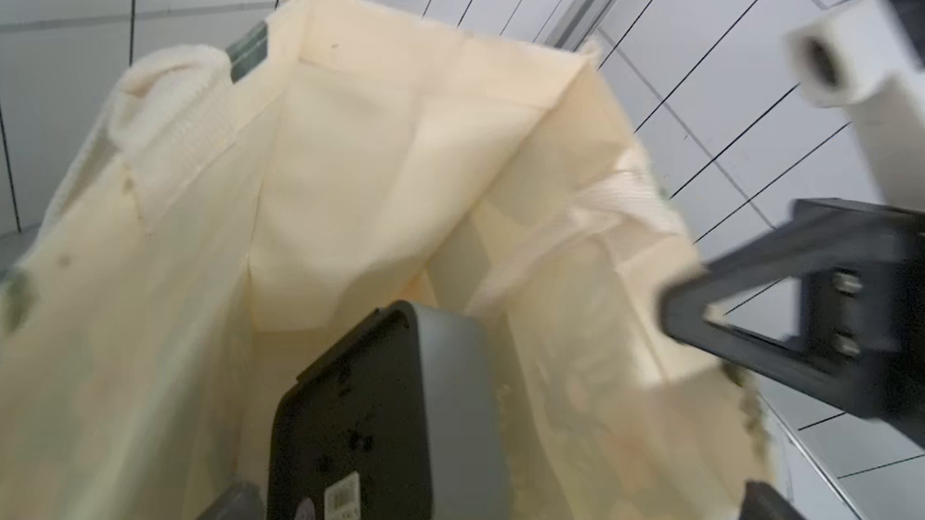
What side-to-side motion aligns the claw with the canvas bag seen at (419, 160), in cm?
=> 3.0 centimeters to the left
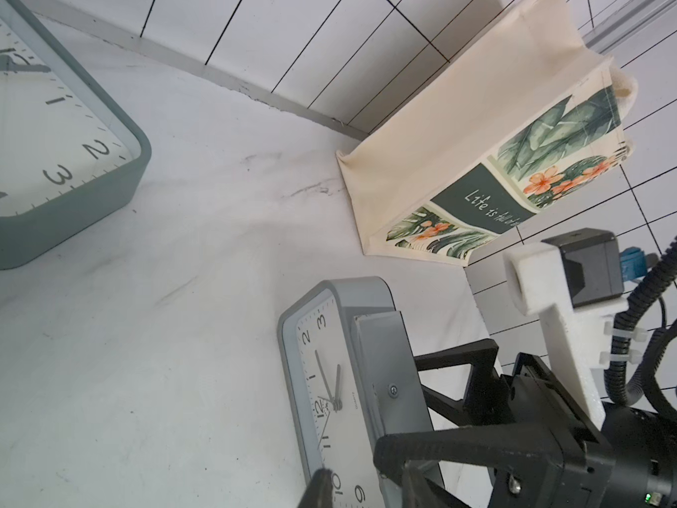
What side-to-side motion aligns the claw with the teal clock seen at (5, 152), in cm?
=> 15.6 centimeters to the left
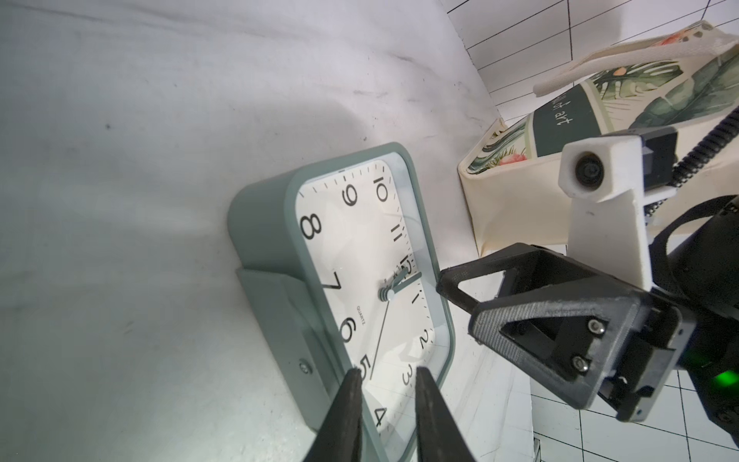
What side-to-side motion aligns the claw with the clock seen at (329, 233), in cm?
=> 2.4 centimeters to the left
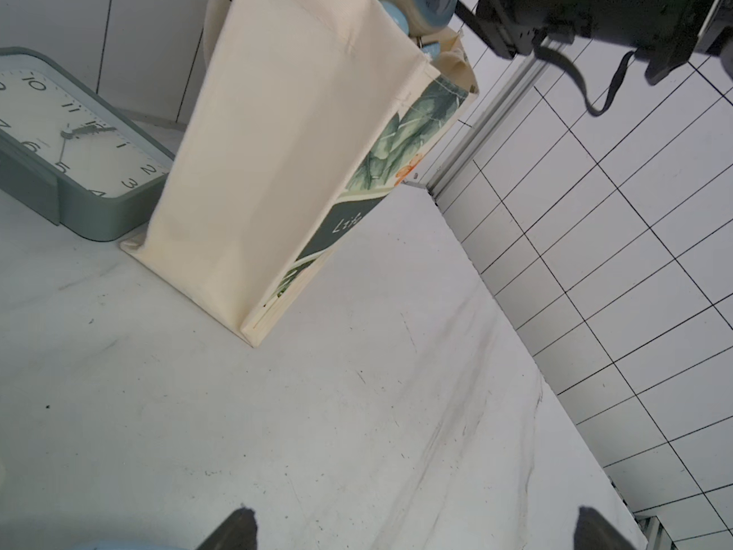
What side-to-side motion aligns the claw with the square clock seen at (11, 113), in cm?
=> 29.0 centimeters to the left
